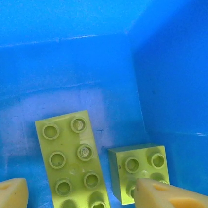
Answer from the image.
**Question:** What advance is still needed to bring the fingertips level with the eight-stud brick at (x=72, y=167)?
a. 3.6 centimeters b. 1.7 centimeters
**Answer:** b. 1.7 centimeters

